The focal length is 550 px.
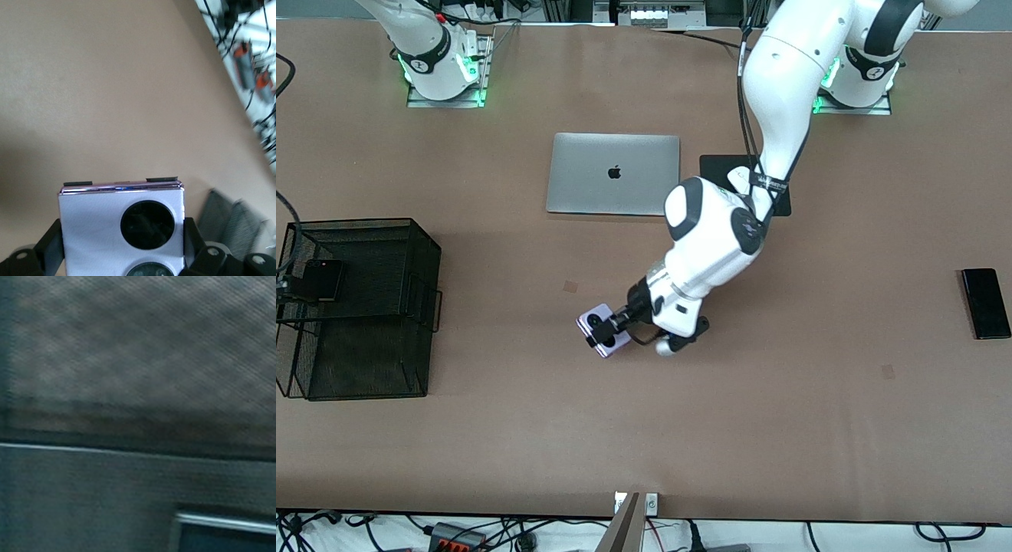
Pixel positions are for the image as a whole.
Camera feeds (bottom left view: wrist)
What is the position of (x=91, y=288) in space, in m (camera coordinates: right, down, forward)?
(-0.033, -0.091, 0.394)

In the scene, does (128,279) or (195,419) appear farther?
(195,419)

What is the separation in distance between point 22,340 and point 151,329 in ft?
0.314

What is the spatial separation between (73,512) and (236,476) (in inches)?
5.15

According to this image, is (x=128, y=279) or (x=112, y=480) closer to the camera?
(x=128, y=279)

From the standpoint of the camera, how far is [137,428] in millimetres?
423

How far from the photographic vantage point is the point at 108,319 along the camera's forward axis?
0.401 metres

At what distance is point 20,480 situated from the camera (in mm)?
438

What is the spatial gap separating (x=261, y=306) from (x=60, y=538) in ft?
0.783

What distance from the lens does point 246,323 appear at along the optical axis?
1.302 feet

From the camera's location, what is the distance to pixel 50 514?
17.53 inches

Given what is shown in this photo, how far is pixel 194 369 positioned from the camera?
40.8 centimetres

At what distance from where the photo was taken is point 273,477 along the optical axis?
42.8 centimetres

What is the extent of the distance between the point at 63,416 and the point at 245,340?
0.148 meters

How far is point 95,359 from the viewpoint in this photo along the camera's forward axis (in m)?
0.410

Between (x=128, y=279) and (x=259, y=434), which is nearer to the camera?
(x=128, y=279)

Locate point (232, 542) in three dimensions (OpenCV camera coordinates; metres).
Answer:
(0.050, 0.067, 0.296)
